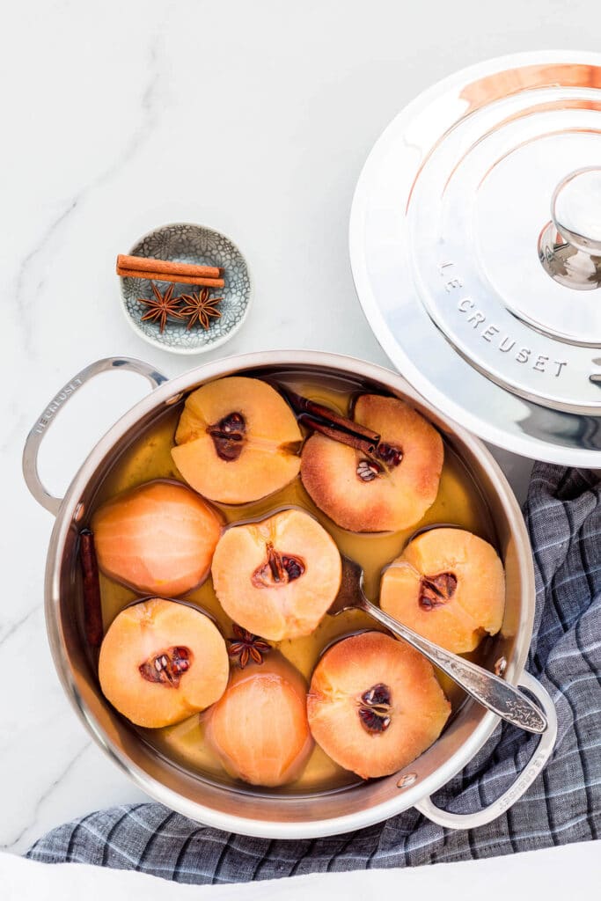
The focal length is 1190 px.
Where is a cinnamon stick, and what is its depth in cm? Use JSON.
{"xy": [90, 589], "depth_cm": 72.1}
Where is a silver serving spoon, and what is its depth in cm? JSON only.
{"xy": [443, 658], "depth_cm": 68.5}
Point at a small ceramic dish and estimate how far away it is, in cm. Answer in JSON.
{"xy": [199, 254], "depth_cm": 74.3}
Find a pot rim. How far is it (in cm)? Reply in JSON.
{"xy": [123, 758], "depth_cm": 69.5}
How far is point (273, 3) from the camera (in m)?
0.75
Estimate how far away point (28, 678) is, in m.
0.77
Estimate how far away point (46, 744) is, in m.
0.77
